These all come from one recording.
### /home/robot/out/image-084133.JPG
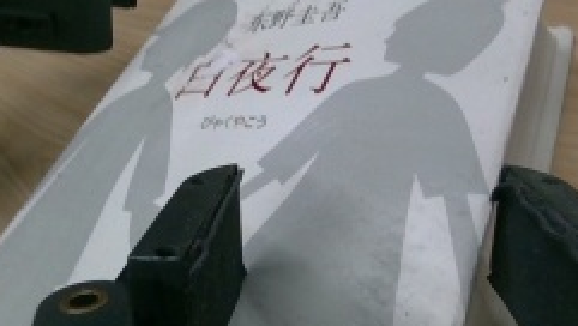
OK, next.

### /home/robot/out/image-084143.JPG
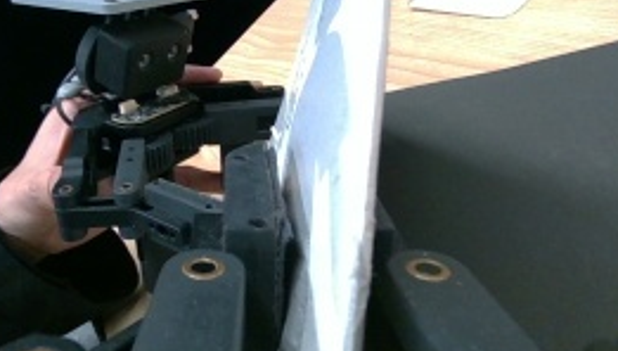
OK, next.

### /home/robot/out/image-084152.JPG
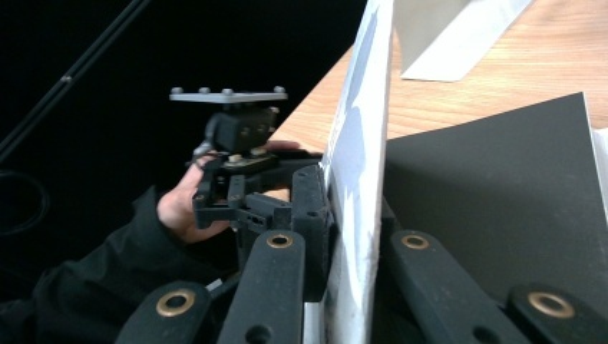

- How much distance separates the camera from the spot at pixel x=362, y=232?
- 2.8 in
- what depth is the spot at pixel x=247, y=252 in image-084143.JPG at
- 3.2 in
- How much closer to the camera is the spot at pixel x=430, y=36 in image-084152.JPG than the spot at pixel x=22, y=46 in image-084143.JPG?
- 25.0 in
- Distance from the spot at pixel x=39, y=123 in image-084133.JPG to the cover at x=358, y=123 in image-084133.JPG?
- 9.4 in
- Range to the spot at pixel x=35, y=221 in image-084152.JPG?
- 42.1 in
